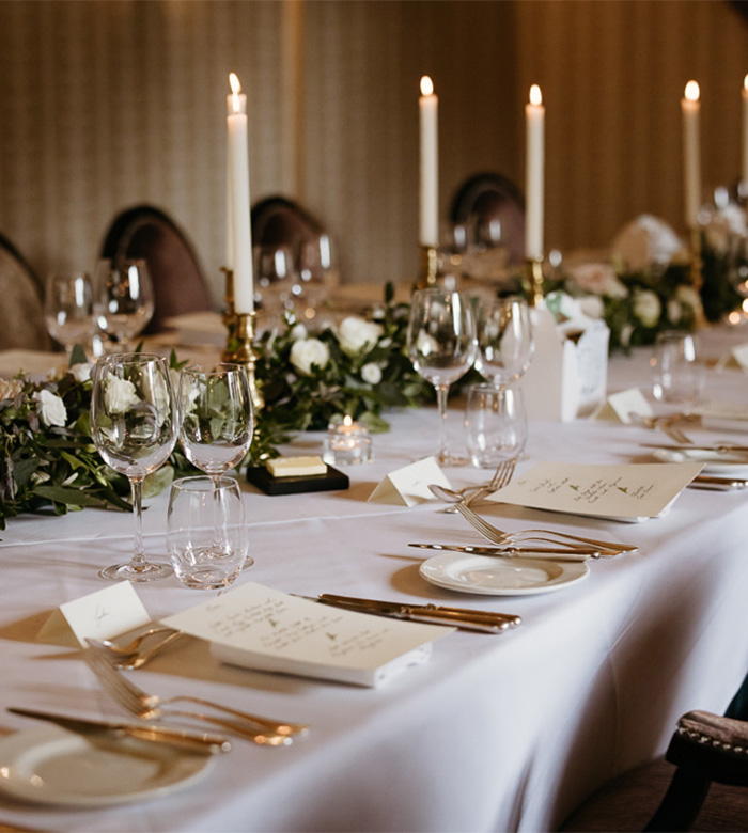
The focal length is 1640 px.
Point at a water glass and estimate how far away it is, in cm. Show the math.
Pixel: (206, 531)
Edges: (203, 476), (209, 588)
Apparent size = √((209 − 203)² + (588 − 476)²) = 112 px
True size ≈ 10.3 cm
Depth = focal length × true size / apparent size = 1640 × 10.3 / 112 = 150.8 cm
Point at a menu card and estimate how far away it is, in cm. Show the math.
Pixel: (305, 635)
Edges: (166, 618), (429, 655)
Apparent size = √((429 − 166)² + (655 − 618)²) = 266 px
True size ≈ 21.9 cm
Depth = focal length × true size / apparent size = 1640 × 21.9 / 266 = 135.0 cm
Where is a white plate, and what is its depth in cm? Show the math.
Pixel: (501, 574)
Edges: (420, 571), (587, 576)
Apparent size = √((587 − 420)² + (576 − 571)²) = 167 px
True size ≈ 15.6 cm
Depth = focal length × true size / apparent size = 1640 × 15.6 / 167 = 153.2 cm
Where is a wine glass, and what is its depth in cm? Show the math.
Pixel: (134, 437)
Edges: (129, 354), (138, 580)
Apparent size = √((138 − 129)² + (580 − 354)²) = 226 px
True size ≈ 21.1 cm
Depth = focal length × true size / apparent size = 1640 × 21.1 / 226 = 153.1 cm
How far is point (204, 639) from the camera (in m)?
1.361
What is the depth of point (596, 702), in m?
1.537
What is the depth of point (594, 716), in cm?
154.0
